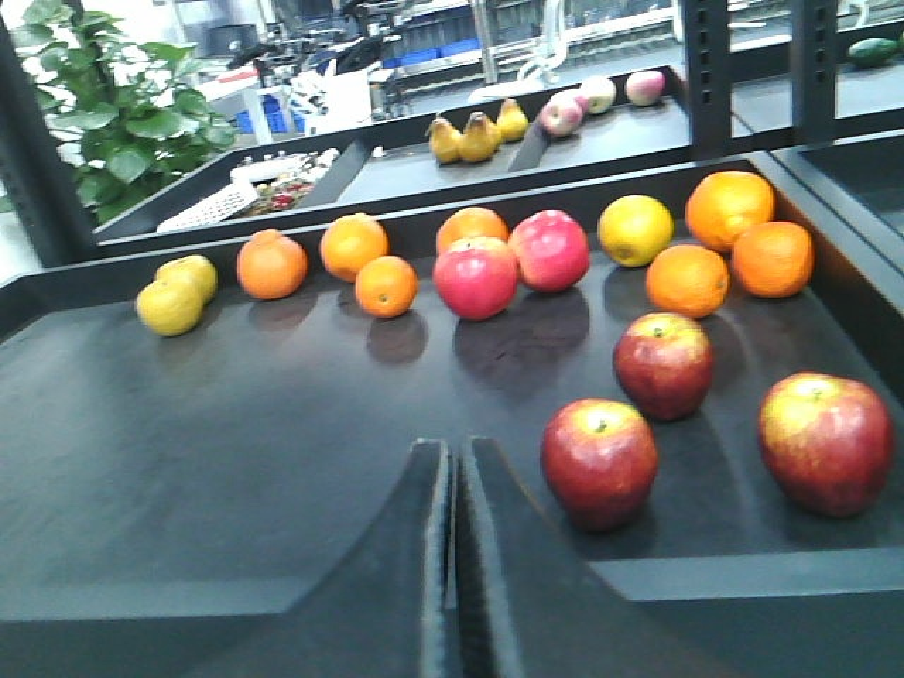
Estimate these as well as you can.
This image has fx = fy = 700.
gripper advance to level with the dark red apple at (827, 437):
10 inches
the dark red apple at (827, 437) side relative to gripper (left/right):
right
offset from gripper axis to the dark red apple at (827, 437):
right 9 inches, down 5 inches
